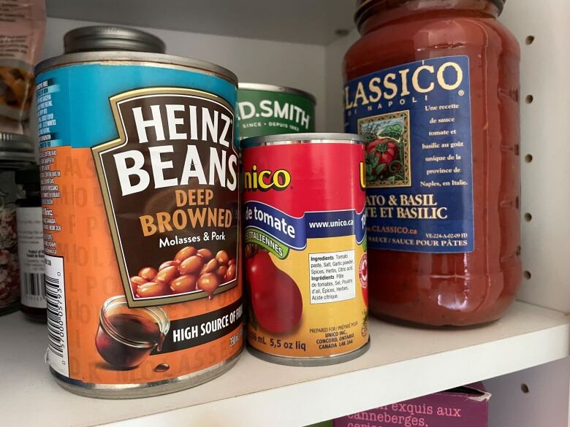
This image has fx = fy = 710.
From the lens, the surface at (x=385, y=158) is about 33 centimetres away.
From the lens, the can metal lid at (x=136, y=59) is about 26 centimetres away.
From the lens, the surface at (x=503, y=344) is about 32 centimetres away.
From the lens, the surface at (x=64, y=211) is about 26 centimetres away.
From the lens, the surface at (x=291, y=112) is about 35 centimetres away.
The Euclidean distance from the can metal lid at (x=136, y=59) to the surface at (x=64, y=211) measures 6 centimetres.
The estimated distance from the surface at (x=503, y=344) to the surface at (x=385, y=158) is 10 centimetres.
